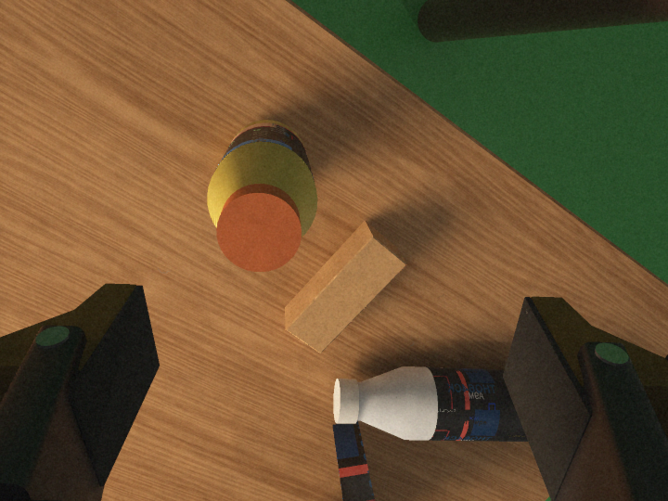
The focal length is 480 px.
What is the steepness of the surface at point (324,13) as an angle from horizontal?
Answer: 0°
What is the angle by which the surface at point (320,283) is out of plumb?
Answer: 0°
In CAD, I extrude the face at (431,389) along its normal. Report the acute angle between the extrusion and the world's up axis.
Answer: 60°
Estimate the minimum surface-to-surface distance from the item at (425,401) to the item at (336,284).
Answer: 31 mm
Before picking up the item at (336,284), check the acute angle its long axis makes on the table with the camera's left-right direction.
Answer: 48°
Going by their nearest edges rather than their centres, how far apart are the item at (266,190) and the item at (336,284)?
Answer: 49 mm
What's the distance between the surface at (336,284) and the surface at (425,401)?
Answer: 102 mm
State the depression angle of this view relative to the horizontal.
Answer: 67°
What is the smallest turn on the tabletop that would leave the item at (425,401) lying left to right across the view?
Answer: 7°
